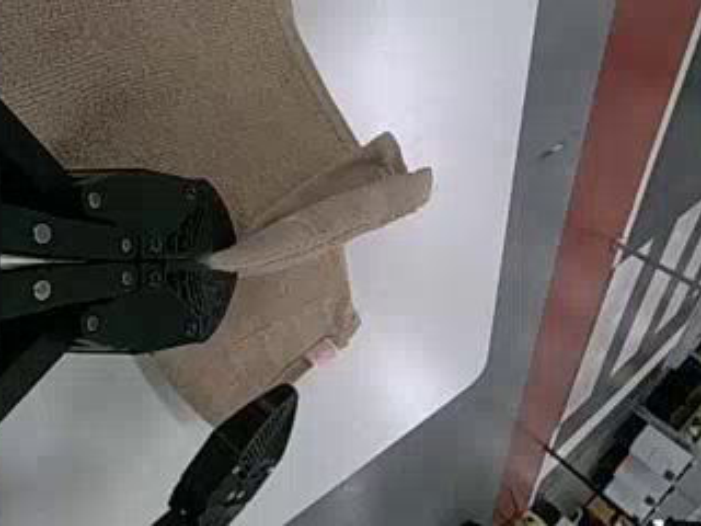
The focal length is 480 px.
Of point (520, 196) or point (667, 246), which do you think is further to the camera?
point (667, 246)

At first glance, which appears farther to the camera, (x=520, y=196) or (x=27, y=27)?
(x=520, y=196)

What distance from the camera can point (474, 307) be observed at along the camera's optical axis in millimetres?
616

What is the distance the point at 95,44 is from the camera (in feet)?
0.82

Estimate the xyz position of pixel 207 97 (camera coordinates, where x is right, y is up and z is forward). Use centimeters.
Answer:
(-8.5, 9.9, 29.2)

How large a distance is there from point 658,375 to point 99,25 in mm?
8578

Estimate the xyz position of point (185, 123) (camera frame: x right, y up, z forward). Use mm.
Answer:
(-98, 83, 293)

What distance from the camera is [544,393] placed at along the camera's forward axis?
393.5 centimetres

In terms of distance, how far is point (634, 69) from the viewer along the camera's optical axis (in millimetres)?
2159

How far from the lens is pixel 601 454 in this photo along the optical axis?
722.3 centimetres

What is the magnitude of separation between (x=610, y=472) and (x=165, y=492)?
343.63 inches

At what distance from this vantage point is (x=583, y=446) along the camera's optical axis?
6020mm

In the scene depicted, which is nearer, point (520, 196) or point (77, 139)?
point (77, 139)

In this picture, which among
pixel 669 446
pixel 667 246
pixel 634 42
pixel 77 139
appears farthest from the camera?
pixel 669 446

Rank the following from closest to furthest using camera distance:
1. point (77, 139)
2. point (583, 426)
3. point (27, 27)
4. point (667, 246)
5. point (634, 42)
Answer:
point (27, 27) < point (77, 139) < point (634, 42) < point (667, 246) < point (583, 426)

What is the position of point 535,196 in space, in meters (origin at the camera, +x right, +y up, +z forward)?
(0.894, 0.323, 2.213)

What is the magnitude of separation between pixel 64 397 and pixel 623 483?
8874 mm

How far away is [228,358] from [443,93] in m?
0.29

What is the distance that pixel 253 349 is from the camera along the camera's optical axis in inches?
16.28

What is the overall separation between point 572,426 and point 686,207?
2.71m

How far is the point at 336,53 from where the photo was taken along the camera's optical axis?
330 millimetres

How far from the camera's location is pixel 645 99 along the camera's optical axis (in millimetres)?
2372

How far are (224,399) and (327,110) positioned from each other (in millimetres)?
254
